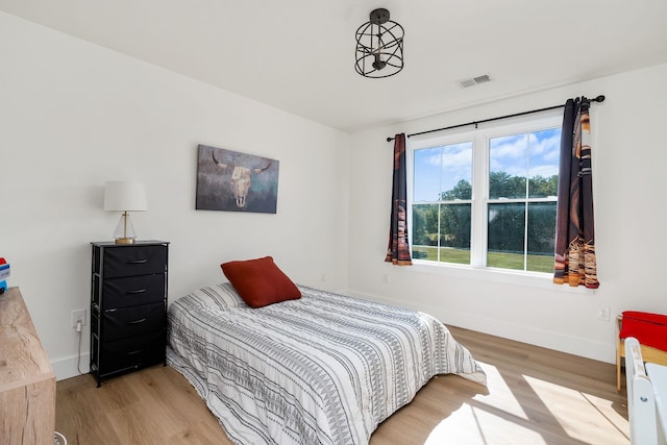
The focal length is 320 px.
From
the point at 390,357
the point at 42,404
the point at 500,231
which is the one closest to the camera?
the point at 42,404

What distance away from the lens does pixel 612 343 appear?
2797 mm

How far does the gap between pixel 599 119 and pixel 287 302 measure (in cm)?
320

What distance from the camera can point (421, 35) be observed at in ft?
7.45

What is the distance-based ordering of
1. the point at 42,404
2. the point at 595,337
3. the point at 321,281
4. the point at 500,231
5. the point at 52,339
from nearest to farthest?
1. the point at 42,404
2. the point at 52,339
3. the point at 595,337
4. the point at 500,231
5. the point at 321,281

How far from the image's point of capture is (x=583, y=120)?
2.85m

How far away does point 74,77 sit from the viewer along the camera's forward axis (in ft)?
7.79

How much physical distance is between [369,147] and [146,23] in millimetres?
2936

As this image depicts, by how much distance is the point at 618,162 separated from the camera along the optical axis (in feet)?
9.12

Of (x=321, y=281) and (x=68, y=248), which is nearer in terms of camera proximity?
(x=68, y=248)

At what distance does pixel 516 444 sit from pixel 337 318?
1262 mm

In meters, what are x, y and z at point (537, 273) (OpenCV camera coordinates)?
(2.04, 0.51, 3.25)

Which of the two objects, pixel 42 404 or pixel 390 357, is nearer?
pixel 42 404

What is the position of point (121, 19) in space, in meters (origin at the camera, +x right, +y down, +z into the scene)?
(-1.42, -1.36, 2.16)

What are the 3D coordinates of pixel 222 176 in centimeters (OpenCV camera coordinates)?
(-111, -46, 324)

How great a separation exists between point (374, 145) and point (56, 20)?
3.35 metres

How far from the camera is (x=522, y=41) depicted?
2.31 meters

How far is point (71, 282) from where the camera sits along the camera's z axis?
2.38 metres

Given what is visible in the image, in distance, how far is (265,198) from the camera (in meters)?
3.65

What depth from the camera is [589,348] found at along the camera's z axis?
2.89 metres

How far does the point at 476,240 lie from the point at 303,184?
7.09ft

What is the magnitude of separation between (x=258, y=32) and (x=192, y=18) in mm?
431

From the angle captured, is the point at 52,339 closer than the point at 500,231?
Yes
